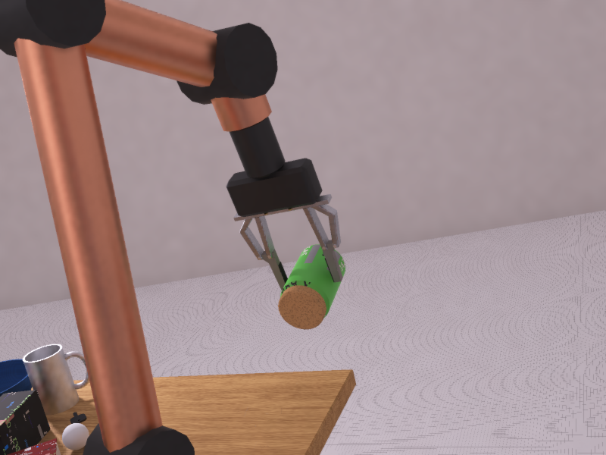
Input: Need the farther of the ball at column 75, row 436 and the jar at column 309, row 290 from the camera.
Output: The ball
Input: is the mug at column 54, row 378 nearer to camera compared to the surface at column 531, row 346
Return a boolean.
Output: True
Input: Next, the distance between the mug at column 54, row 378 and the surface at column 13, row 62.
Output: Around 3.79 m
